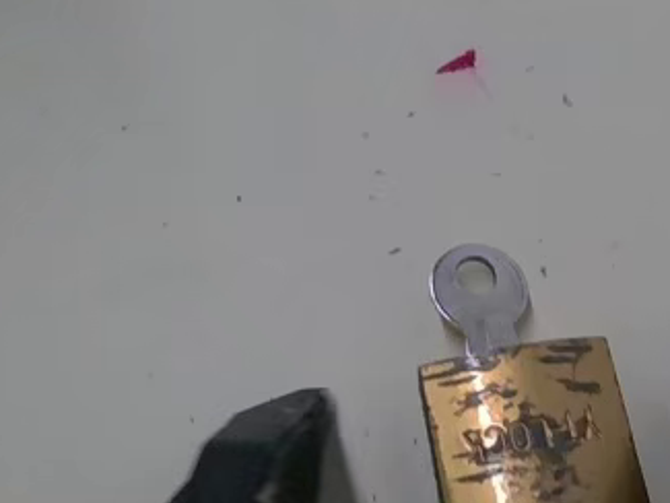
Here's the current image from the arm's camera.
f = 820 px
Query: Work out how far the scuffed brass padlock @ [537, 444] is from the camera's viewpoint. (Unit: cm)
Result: 9.2 centimeters
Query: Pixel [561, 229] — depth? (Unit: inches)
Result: 4.5 inches
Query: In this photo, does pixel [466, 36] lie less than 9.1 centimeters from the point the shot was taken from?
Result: No
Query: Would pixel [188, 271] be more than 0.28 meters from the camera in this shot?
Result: No
